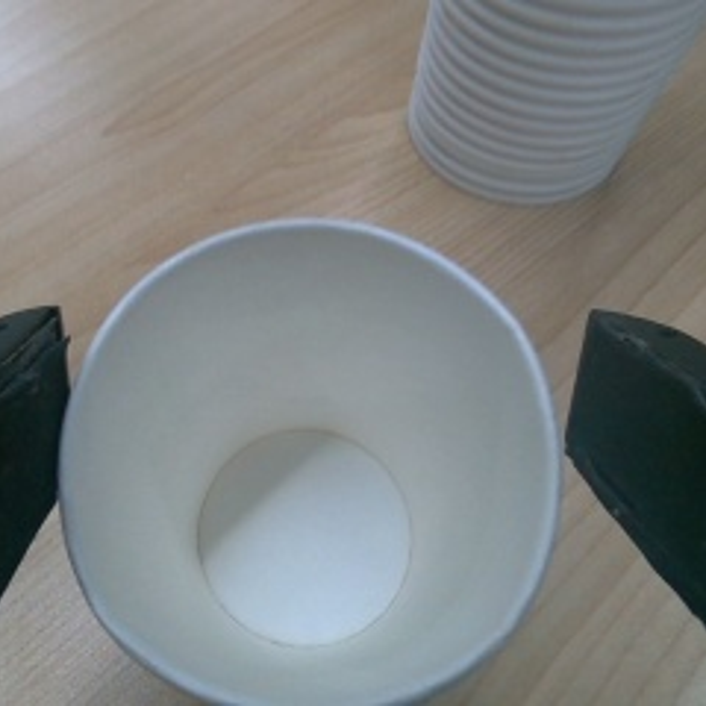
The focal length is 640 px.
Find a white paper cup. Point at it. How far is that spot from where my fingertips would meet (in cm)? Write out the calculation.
Where the fingertips would meet: pixel (336, 395), depth ≈ 11.4 cm
White paper cup: pixel (310, 442), depth ≈ 17.0 cm
Forward = object depth − fingertip depth = 17.0 − 11.4 = 5.6 cm
Right of the fingertips ≈ -0.2 cm
Down from the fingertips ≈ 1.6 cm
Straight-line distance = √(forward² + right² + down²) = √(5.6² + (-0.2)² + 1.6²) = 5.8 cm
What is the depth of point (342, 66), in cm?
23.7
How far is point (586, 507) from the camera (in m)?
0.16
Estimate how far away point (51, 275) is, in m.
0.20
